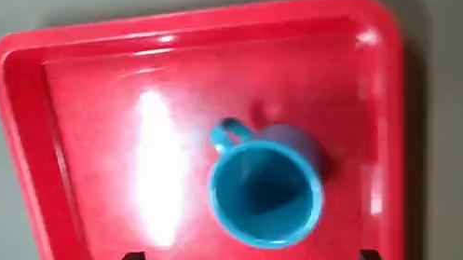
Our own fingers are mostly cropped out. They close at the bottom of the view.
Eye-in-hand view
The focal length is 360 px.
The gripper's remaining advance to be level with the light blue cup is 14.0 cm.
